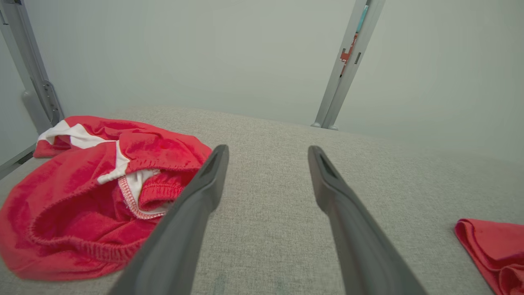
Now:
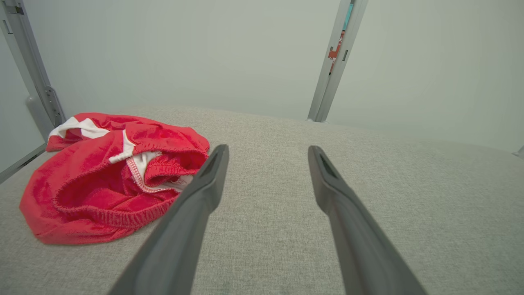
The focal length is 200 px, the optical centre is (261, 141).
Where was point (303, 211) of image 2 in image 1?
[320, 240]
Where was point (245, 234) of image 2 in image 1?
[255, 271]
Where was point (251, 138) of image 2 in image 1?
[259, 148]
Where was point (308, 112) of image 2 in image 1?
[316, 116]
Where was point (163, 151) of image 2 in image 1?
[161, 169]
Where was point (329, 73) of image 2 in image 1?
[340, 76]
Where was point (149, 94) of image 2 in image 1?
[150, 92]
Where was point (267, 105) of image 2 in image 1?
[273, 107]
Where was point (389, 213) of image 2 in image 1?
[415, 243]
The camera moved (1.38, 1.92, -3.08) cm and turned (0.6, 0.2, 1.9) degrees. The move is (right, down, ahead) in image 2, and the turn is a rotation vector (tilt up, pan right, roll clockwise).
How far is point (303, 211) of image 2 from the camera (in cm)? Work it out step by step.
Match in image 1: (320, 240)
Lens distortion: small
Without the rotation = (320, 240) rotated by (-0.6, -0.2, -1.9) degrees = (323, 241)
Shift in y = 241 - 211 = 30 px
Pixels from centre = 241 - 141 = 100 px
Depth = (focal length × move down - pixels from centre × move ahead) / shift = (200 × 1.92 - 100 × (-3.08)) / 30 = (384 - (-308)) / 30 = 692 / 30 = 23.1 cm
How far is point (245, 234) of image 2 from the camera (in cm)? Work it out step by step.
Match in image 1: (255, 271)
Lens distortion: small
Without the rotation = (255, 271) rotated by (-0.6, -0.2, -1.9) degrees = (259, 274)
Shift in y = 274 - 234 = 40 px
Pixels from centre = 274 - 141 = 133 px
Depth = (focal length × move down - pixels from centre × move ahead) / shift = (200 × 1.92 - 133 × (-3.08)) / 40 = (384 - (-409.64)) / 40 = 793.64 / 40 = 19.8 cm
